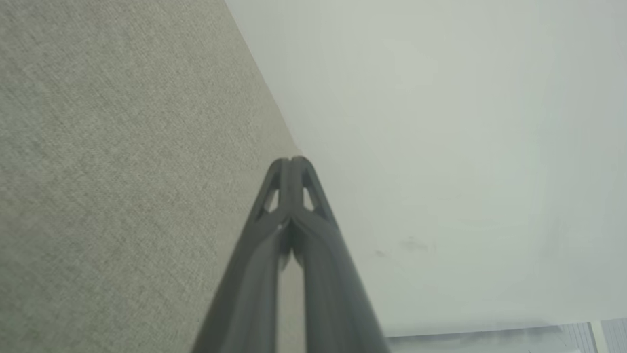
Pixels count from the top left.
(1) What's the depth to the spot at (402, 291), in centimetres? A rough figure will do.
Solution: 110 cm
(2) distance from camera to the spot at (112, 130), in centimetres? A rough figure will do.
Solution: 18 cm
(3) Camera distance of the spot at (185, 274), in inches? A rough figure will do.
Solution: 9 in
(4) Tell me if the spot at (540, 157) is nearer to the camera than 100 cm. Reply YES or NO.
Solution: YES
